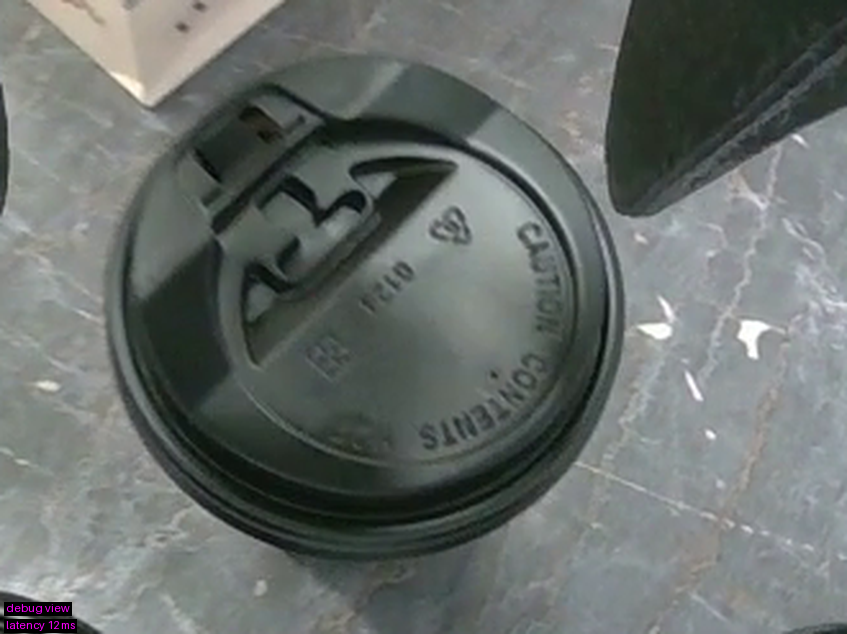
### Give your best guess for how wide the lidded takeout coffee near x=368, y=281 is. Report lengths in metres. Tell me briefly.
Width-wise, the lidded takeout coffee near x=368, y=281 comes in at 0.085 metres.

